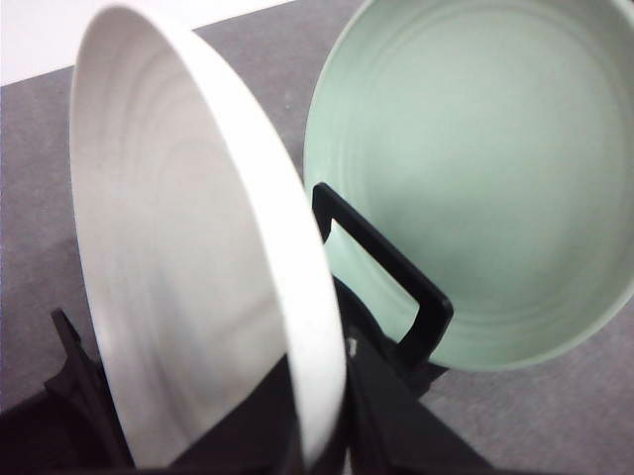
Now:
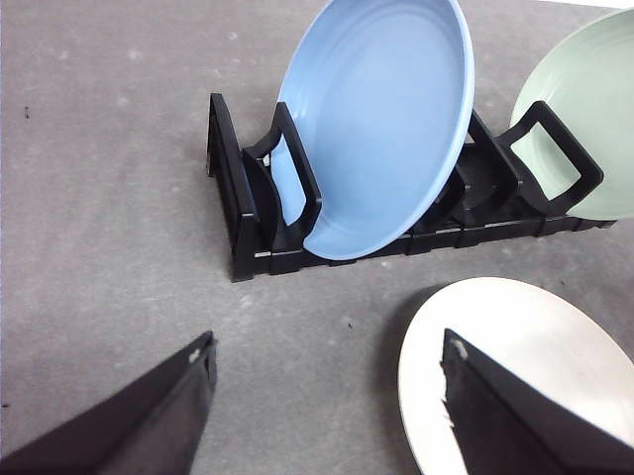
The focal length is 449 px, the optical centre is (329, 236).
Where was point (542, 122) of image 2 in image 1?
[339, 220]
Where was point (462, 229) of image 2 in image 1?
out of view
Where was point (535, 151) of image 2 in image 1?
[352, 260]
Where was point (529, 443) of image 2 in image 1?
on the gripper
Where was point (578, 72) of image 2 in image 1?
[366, 113]
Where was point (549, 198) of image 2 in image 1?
[396, 339]
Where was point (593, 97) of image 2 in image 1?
[403, 145]
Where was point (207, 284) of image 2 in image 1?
out of view
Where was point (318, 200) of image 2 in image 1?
out of view
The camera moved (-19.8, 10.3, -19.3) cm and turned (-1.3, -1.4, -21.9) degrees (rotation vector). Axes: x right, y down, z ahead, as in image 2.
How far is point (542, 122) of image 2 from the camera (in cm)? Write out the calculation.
Match in image 1: (339, 220)
Lens distortion: small
With the camera's turn undone = (339, 220) rotated by (1.3, 1.4, 21.9) degrees = (357, 217)
Disparity in x = 357 - 542 = -185 px
Pixels from centre = 357 - 329 = 28 px
Depth = (focal length * move right - pixels from centre * move ahead) / disparity = (449 * (-19.8) - 28 * (-19.3)) / (-185) = (-8890.2 - (-540.4)) / (-185) = -8349.8 / (-185) = 45.1 cm
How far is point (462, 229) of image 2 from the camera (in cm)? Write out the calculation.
Match in image 1: out of view, so can't triangulate
Depth by eye ~ 40.3 cm
